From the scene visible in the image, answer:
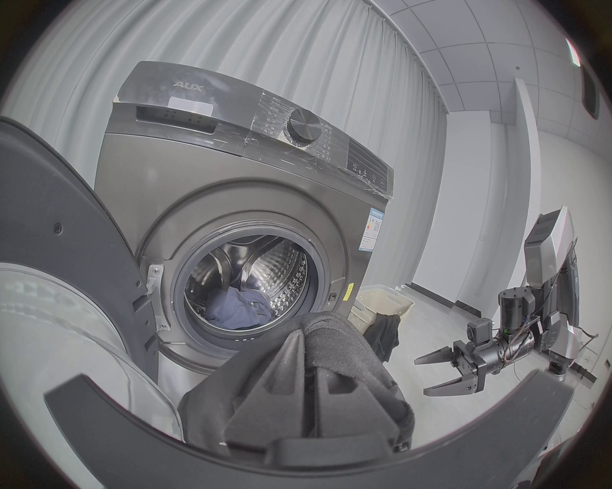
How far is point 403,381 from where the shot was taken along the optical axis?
607 mm

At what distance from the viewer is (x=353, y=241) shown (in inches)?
15.03

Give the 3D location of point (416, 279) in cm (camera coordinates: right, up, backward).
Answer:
(166.2, -52.0, -216.1)

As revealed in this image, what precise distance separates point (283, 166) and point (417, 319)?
1.728m

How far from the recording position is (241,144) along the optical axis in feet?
0.671

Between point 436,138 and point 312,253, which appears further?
point 436,138

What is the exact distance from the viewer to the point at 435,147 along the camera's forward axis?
5.302 ft

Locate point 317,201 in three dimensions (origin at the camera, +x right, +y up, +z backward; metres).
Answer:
(0.023, 0.080, -0.302)

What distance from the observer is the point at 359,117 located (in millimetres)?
908

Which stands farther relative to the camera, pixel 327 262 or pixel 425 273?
pixel 425 273

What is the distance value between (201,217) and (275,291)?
509 mm

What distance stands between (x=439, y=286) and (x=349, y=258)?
2.370 metres

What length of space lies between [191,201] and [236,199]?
0.069m

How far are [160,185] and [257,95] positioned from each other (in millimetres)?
192

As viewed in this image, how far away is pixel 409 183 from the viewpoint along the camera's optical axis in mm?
1420

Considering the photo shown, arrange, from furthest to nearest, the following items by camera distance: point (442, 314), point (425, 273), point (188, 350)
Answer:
point (425, 273), point (442, 314), point (188, 350)

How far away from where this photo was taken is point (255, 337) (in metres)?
0.399

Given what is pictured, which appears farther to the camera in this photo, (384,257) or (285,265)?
(384,257)

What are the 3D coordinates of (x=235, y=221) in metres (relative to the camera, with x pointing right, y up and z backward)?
(-0.111, 0.036, -0.249)

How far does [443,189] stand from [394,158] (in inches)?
55.91

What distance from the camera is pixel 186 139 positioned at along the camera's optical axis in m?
0.167

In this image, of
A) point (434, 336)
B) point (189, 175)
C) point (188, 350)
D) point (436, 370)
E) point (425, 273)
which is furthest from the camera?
point (425, 273)

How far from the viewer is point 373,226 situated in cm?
40.3
